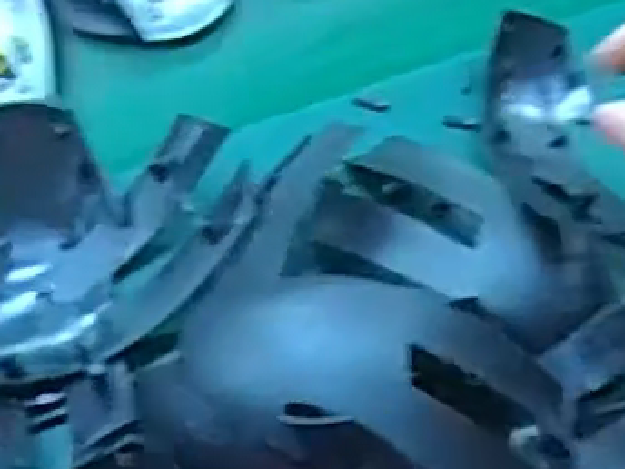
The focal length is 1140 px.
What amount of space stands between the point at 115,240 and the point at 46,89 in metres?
0.077

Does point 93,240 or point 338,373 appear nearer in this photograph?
point 338,373

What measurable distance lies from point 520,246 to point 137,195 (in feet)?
0.434

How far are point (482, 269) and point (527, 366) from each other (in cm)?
3.3

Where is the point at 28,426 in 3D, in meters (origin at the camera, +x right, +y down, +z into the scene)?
(-0.089, 0.060, 0.371)

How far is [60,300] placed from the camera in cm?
39.2

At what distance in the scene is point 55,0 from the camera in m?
0.459

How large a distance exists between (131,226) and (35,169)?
0.037 meters

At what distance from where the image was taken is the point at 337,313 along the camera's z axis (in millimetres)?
329

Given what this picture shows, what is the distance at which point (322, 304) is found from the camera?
333 mm

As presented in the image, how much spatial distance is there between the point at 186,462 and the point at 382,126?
0.144 metres

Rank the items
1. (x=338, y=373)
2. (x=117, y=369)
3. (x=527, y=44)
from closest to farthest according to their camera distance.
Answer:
(x=338, y=373), (x=117, y=369), (x=527, y=44)

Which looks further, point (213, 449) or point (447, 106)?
point (447, 106)

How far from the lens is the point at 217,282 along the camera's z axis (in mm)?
369

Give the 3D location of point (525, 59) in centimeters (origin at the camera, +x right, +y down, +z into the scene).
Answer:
(7.9, -6.4, 41.5)

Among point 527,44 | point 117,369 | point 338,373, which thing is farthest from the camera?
point 527,44

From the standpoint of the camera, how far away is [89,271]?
39.5 cm

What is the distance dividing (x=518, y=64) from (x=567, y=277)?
0.085 meters

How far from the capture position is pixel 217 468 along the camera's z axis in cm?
34.8

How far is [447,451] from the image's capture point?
32.0cm

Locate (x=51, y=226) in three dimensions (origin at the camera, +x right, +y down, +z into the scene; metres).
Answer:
(-0.088, -0.003, 0.391)

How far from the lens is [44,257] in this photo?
1.287ft

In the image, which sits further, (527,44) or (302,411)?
(527,44)
